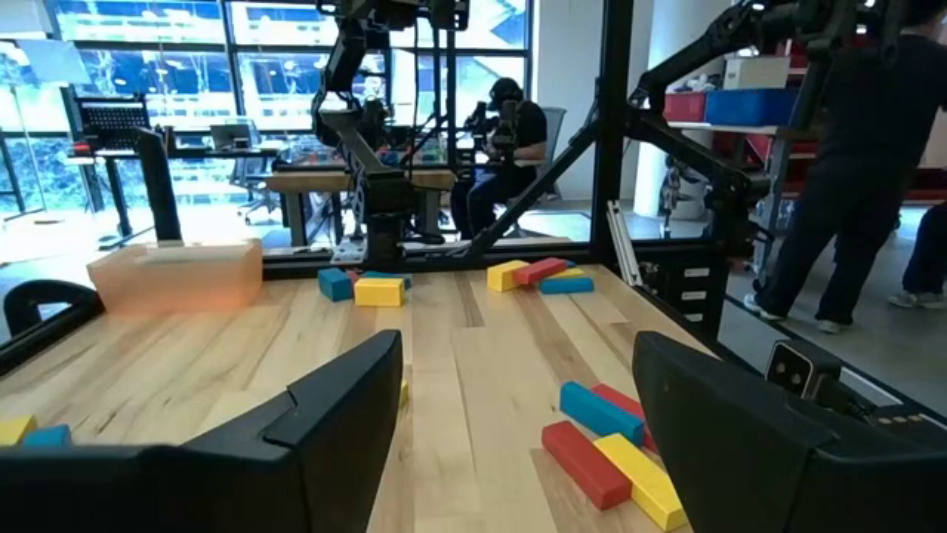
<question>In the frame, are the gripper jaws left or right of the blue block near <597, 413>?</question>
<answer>Left.</answer>
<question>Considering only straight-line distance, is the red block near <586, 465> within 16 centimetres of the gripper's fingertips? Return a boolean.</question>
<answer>False</answer>
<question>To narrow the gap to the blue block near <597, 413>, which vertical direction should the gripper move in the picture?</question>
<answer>Down.</answer>
